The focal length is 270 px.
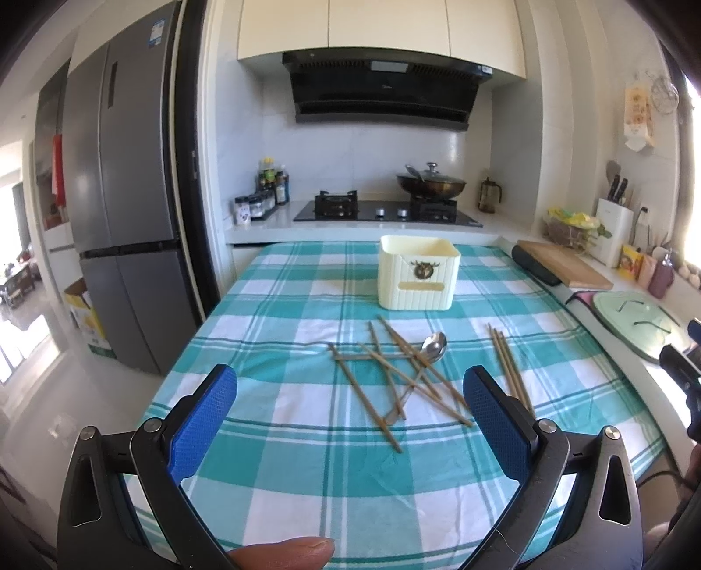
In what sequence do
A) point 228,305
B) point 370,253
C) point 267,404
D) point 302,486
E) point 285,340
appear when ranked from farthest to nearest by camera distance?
point 370,253 > point 228,305 > point 285,340 > point 267,404 > point 302,486

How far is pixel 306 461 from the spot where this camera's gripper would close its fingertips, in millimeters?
221

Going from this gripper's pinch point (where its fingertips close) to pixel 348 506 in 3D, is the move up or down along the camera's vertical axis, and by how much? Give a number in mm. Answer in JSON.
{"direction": "down", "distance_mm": 191}

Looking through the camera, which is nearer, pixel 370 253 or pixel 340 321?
pixel 340 321

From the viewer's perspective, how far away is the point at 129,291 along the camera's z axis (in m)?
0.968

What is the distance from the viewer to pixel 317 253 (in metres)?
0.844

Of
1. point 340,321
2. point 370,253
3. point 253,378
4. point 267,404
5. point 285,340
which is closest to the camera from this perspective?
point 267,404

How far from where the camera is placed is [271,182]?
4.014 feet

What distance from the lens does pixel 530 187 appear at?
3.029 feet

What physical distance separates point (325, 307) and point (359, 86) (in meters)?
1.046

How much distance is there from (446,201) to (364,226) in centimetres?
44.1

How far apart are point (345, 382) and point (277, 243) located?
2.178ft

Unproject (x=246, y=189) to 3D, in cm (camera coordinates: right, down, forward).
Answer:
(-45.1, -45.0, 108.7)

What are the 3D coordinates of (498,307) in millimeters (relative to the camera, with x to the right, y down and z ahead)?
(350, 39, 561)

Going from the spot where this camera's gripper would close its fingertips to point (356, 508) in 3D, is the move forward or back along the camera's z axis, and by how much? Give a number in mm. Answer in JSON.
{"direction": "forward", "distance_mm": 85}

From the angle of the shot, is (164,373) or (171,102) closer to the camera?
(171,102)

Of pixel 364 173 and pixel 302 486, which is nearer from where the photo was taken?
pixel 302 486

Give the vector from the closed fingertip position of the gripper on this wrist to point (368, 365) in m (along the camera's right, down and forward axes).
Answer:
(0.032, 0.083, 0.288)

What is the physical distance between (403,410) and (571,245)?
970 millimetres

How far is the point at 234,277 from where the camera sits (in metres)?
0.985

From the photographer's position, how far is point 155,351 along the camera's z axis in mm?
1133

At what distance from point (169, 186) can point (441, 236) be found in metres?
0.984

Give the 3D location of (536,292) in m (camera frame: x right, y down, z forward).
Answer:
(0.513, 0.006, 0.608)

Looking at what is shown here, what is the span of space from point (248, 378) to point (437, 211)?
99.6 cm

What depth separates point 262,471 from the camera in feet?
0.826

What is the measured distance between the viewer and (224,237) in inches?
35.48

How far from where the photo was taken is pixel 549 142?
2.504 feet
